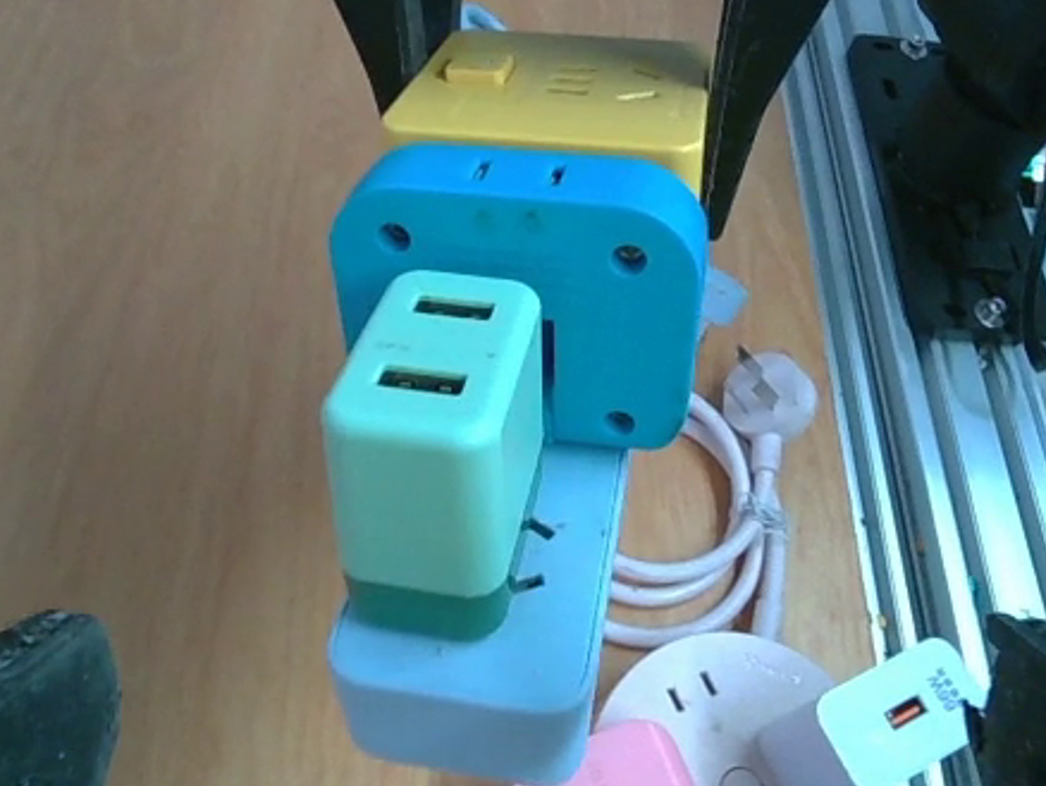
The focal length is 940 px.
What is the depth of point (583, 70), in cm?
19.0
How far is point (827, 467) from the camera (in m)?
0.39
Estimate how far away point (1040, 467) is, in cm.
40.1
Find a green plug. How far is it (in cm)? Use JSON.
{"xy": [435, 428], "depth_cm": 12.5}
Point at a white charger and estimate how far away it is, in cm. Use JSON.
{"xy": [891, 717], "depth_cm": 26.0}
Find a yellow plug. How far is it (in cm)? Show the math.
Pixel: (555, 108)
Edge pixels: (418, 76), (708, 120)
Apparent size = sqrt((708 - 418)^2 + (120 - 76)^2) = 293 px
Physical size ≈ 5.9 cm
Distance from the camera = focal length * physical size / apparent size = 940 * 5.9 / 293 = 18.9 cm
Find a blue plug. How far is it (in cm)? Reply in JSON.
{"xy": [586, 318], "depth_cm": 15.9}
